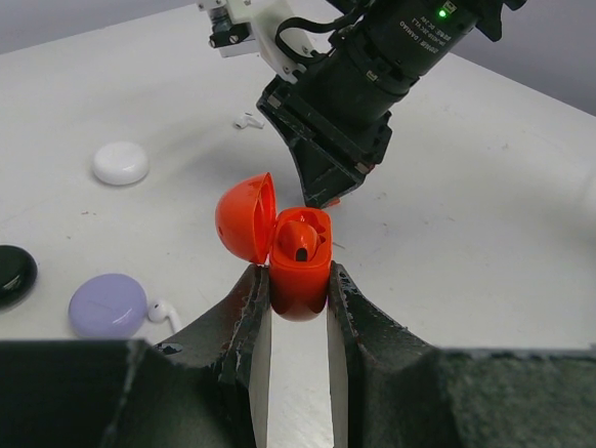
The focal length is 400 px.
is the point at (131, 370) closer than 50 millimetres to the camera
Write 1 for yes and 0 for no.
=> 1
Camera-wise, the point at (247, 423) or the point at (382, 90), which is closer?
=> The point at (247, 423) is nearer.
How far is the point at (240, 393) from me, looking through this camera? Roughly is fine.
=> Roughly 65 millimetres from the viewpoint.
Which is the more distant of the point at (591, 282) and the point at (137, 11)?
=> The point at (137, 11) is more distant.
Let me know the depth of the point at (68, 272). Roughly is fine.
=> About 300 millimetres.
